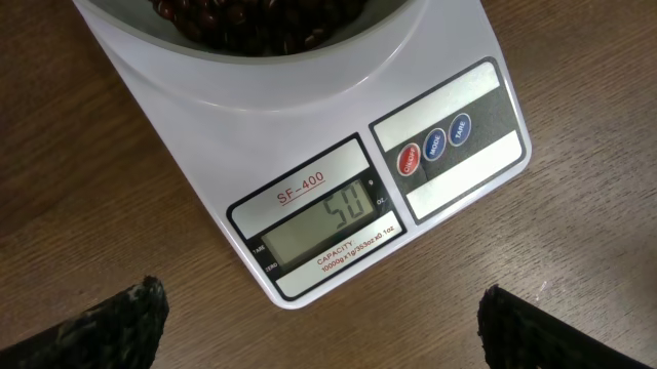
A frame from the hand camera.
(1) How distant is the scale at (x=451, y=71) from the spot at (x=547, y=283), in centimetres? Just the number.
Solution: 14.2
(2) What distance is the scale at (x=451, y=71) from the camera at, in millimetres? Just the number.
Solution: 152
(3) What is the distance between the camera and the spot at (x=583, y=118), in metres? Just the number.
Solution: 0.190
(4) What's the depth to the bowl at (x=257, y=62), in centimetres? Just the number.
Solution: 11.4
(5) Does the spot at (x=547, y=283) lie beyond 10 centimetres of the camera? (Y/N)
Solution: Y
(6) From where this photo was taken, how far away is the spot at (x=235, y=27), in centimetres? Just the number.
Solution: 11.4
